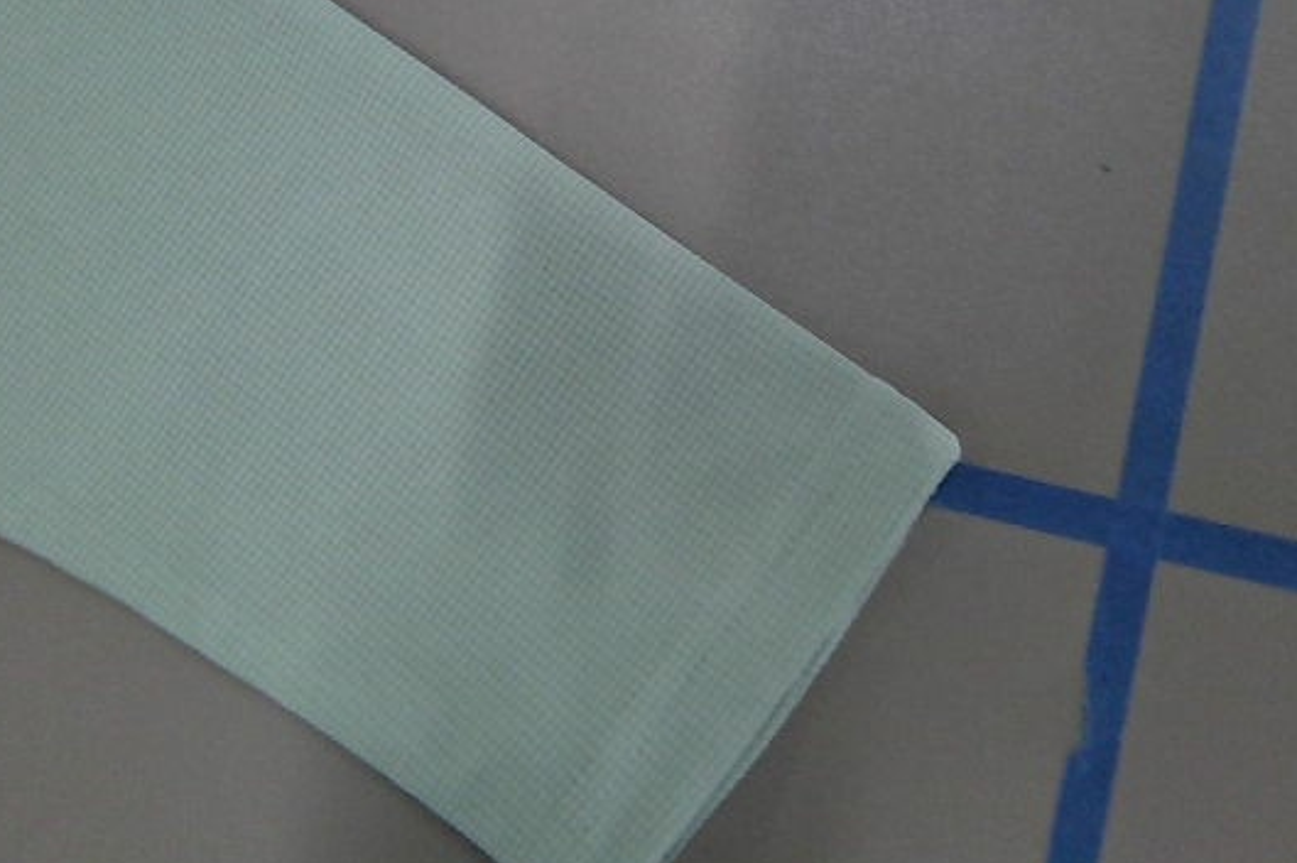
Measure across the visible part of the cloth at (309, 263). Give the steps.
Actual size ~ 13.3 cm
Opposite edges: (95, 582), (436, 75)
Size in pixels = sqrt((436 - 95)**2 + (582 - 75)**2) = 611 px
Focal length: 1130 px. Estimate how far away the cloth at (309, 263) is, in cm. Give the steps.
Distance = focal length * actual size / size in pixels = 1130 * 13.3 / 611 = 24.6 cm
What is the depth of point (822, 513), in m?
0.237
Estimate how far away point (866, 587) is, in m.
0.235
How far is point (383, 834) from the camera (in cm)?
23.7
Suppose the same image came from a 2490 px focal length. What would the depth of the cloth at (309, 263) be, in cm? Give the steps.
Distance = focal length * actual size / size in pixels = 2490 * 13.3 / 611 = 54.2 cm
